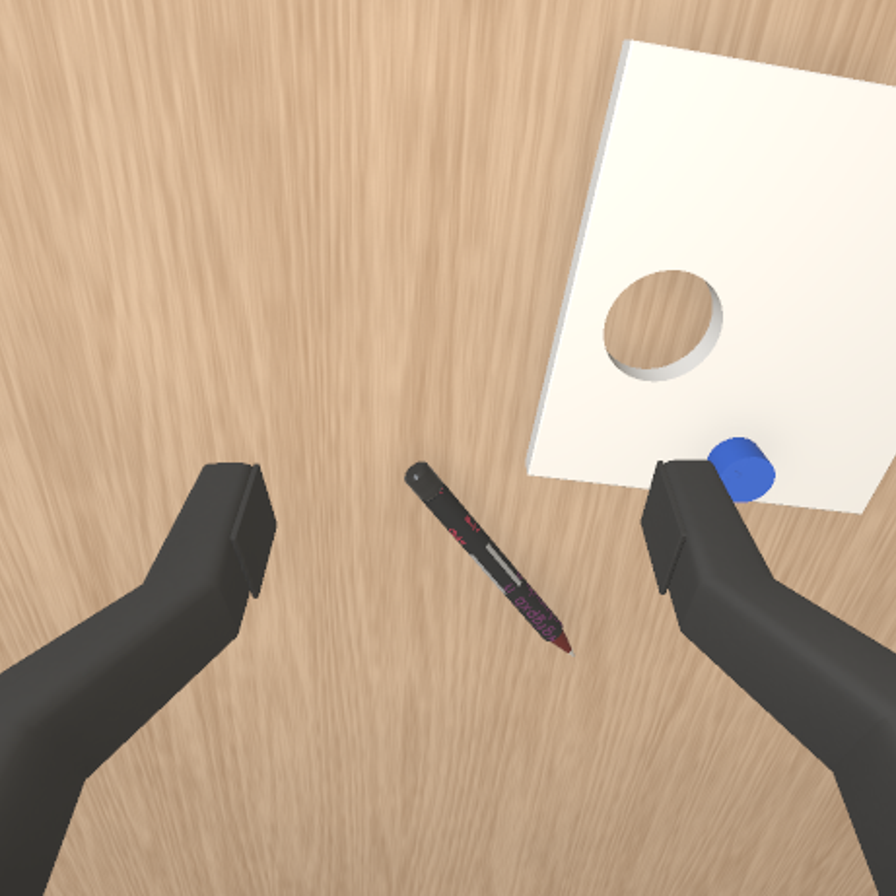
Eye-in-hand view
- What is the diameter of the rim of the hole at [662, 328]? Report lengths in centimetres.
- 3.1 cm
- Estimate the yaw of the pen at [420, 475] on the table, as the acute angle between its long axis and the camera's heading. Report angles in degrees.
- 36°
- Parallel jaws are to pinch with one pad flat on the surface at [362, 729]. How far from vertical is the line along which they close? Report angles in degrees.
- 0°
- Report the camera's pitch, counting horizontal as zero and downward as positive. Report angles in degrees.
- 58°
